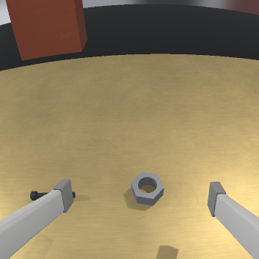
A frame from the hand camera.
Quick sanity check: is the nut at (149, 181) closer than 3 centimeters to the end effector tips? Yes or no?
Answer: no
